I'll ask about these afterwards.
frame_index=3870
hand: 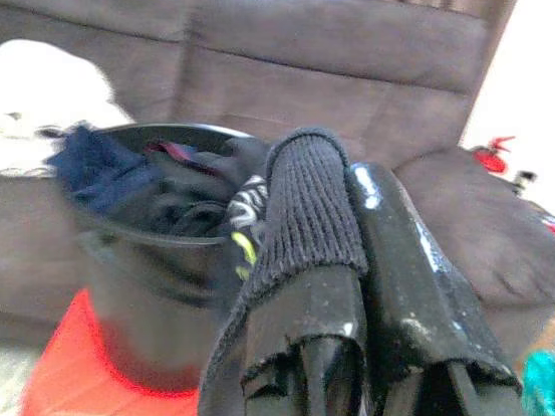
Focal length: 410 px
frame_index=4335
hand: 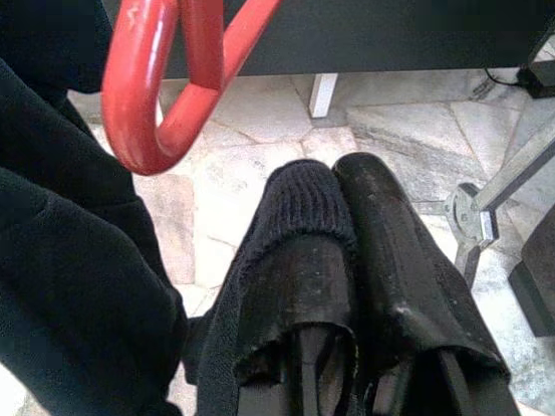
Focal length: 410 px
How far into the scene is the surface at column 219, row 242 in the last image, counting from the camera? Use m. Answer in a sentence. The distance from the camera to the surface at column 219, row 242 in the last image comes out to 0.811m.
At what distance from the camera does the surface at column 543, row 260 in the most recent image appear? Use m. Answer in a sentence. The surface at column 543, row 260 in the most recent image lies at roughly 0.698m from the camera.
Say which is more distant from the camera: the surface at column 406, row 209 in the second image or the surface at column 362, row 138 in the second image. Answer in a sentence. Out of the surface at column 406, row 209 in the second image and the surface at column 362, row 138 in the second image, the one further from the camera is the surface at column 362, row 138 in the second image.
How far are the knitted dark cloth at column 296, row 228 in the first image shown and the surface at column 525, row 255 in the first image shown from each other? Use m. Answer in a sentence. Going straight from the knitted dark cloth at column 296, row 228 in the first image shown to the surface at column 525, row 255 in the first image shown covers 0.897m.
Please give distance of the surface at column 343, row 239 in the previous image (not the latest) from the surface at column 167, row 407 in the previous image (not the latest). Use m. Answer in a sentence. Taking depth into account, the surface at column 343, row 239 in the previous image (not the latest) and the surface at column 167, row 407 in the previous image (not the latest) are 0.565m apart.
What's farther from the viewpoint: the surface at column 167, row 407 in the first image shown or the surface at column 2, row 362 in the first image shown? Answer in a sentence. Out of the surface at column 167, row 407 in the first image shown and the surface at column 2, row 362 in the first image shown, the one further from the camera is the surface at column 2, row 362 in the first image shown.
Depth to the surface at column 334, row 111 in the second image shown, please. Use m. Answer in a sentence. The depth of the surface at column 334, row 111 in the second image shown is 1.018m.
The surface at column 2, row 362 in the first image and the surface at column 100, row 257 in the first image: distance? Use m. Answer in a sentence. The surface at column 2, row 362 in the first image and the surface at column 100, row 257 in the first image sit about 0.835m from each other.
